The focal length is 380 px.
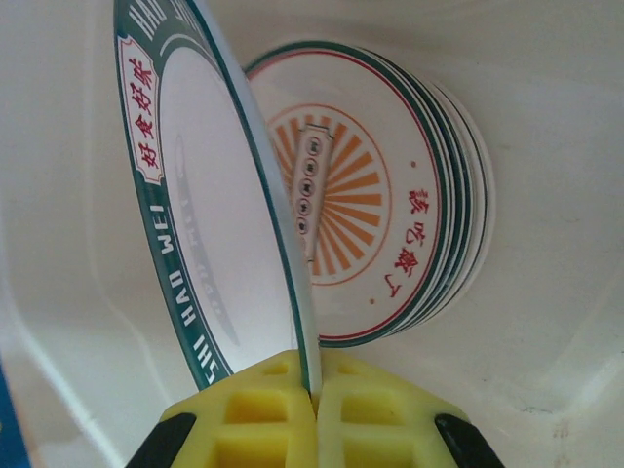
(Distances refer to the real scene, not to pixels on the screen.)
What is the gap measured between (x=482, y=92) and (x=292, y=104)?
10.8 cm

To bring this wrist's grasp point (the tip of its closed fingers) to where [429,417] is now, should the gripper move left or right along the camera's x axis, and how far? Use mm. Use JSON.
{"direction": "right", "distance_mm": 18}

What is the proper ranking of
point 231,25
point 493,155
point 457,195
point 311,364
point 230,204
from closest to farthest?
point 311,364 → point 230,204 → point 457,195 → point 493,155 → point 231,25

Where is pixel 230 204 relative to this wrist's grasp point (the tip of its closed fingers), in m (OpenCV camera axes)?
(-0.033, -0.045, 0.057)

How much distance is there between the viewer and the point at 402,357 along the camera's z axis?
27.2 centimetres

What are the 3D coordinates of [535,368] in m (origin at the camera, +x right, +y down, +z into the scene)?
(0.130, 0.077, 0.219)

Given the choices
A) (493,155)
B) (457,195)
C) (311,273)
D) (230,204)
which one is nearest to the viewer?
(230,204)

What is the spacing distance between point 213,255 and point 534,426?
21.2 centimetres

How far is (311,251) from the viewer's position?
24.9 centimetres

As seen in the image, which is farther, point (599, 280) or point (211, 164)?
point (599, 280)

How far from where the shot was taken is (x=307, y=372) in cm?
7.6

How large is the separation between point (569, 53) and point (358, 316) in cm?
17.4

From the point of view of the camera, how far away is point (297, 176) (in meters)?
0.24

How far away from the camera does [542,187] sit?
0.20 metres

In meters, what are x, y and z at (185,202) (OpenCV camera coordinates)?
(-0.060, -0.015, 0.183)

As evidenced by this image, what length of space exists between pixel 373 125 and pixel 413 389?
0.16m

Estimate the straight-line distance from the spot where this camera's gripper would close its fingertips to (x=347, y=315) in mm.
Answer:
143

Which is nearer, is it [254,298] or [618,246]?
[254,298]

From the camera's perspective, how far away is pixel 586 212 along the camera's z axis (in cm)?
19.2

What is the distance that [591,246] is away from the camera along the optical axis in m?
0.19

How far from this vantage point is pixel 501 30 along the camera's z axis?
20.0 cm

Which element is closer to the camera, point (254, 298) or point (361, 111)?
point (254, 298)

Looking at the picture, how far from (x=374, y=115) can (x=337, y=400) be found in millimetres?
162

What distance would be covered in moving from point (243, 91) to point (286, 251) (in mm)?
32

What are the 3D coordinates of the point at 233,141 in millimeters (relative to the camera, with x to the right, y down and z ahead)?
(-26, -32, 132)

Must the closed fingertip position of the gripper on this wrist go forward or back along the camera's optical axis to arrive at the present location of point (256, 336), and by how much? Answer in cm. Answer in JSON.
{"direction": "forward", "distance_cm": 6.6}

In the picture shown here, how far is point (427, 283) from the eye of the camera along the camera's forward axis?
19.5 cm
